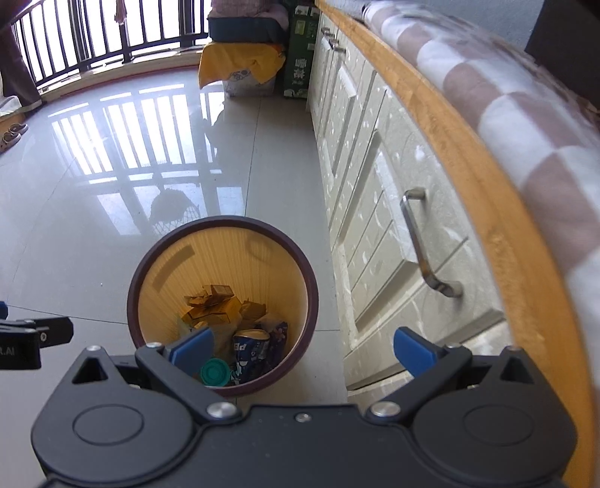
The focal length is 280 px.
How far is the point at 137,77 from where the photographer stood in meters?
1.225

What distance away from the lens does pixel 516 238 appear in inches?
3.73

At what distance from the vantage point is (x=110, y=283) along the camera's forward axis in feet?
1.854

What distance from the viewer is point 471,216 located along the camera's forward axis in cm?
13.3

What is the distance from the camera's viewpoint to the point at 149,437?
0.041 metres

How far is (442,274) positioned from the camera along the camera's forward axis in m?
0.197

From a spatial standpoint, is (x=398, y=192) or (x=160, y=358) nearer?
(x=160, y=358)

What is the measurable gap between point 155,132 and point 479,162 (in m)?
1.138

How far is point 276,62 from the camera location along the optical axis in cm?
89.5

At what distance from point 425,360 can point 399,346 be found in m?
0.025

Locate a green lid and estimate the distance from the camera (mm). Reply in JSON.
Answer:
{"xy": [214, 372], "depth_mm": 405}

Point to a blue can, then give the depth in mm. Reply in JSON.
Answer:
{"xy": [251, 347], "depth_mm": 423}

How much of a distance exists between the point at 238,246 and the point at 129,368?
0.355m

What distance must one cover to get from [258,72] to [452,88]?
41.80 inches

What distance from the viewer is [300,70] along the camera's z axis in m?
0.973

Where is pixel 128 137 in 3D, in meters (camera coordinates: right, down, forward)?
(-0.720, -0.493, 0.878)

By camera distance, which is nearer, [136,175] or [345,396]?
[345,396]

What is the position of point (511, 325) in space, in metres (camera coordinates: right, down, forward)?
(0.093, 0.030, 0.100)

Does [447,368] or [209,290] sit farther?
[209,290]
